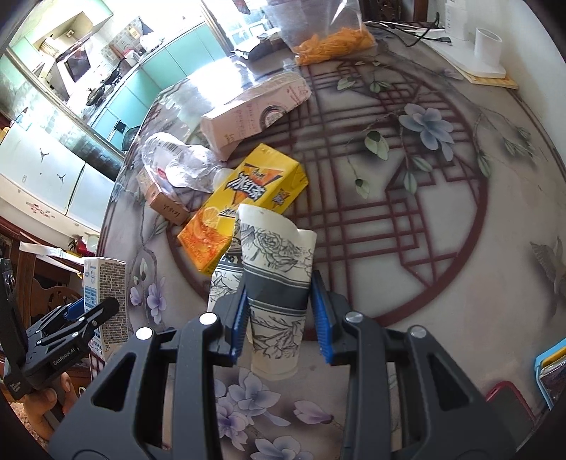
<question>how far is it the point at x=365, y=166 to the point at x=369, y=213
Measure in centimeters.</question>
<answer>5.3 cm</answer>
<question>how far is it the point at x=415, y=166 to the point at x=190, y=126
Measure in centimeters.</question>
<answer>37.2 cm</answer>
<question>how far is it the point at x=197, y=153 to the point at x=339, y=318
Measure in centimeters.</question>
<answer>23.9 cm</answer>
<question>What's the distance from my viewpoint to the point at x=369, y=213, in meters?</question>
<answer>0.188 m</answer>
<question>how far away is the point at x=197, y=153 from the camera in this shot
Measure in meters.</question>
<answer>0.241 m</answer>
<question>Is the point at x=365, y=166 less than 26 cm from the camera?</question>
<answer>yes</answer>
